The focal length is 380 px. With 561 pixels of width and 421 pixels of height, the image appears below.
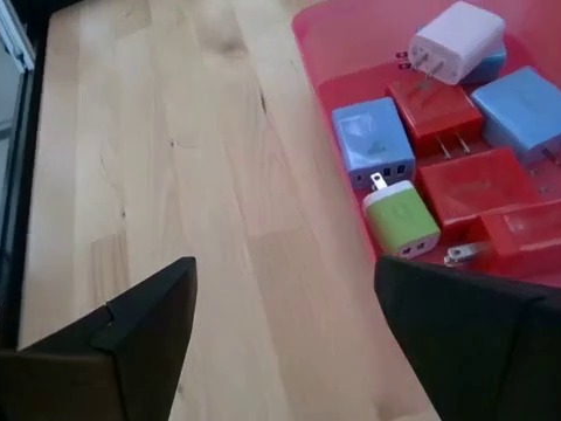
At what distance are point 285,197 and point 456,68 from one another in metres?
0.144

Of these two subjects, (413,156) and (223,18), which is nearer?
(413,156)

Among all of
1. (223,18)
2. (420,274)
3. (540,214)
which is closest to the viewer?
(420,274)

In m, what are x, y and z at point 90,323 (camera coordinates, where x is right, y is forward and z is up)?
(-0.034, 0.066, -0.020)

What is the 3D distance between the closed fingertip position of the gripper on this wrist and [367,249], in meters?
0.156

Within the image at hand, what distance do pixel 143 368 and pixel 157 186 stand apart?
10.37 inches

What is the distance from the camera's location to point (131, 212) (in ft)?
1.007

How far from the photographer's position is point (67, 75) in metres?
0.414

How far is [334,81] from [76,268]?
10.46 inches

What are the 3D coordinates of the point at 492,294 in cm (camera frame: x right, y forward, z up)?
(3.9, 7.2, -1.5)

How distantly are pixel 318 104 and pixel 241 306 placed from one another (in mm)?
176

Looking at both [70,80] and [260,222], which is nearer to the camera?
[260,222]

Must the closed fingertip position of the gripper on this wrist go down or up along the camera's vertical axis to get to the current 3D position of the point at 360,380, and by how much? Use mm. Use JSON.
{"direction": "down", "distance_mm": 79}

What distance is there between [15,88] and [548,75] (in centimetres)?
52.7

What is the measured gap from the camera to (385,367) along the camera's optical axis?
0.725 feet

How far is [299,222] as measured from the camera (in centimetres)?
27.5

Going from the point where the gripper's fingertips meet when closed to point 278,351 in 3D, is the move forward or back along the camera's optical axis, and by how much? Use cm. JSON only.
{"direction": "forward", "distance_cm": 12.6}

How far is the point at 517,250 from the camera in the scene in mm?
197

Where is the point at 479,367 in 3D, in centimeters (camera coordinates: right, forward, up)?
(3.4, 6.8, -2.7)

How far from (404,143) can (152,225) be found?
197 mm

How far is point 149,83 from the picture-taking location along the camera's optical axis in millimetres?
379

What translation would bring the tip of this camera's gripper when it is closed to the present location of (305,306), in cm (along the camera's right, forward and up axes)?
(1.2, 13.6, -4.4)

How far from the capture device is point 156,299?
76 millimetres

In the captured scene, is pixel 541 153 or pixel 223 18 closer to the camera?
pixel 541 153

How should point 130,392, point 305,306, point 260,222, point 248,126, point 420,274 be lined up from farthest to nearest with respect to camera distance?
1. point 248,126
2. point 260,222
3. point 305,306
4. point 420,274
5. point 130,392

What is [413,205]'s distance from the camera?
0.759 feet

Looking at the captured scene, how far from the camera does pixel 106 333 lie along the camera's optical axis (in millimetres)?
62
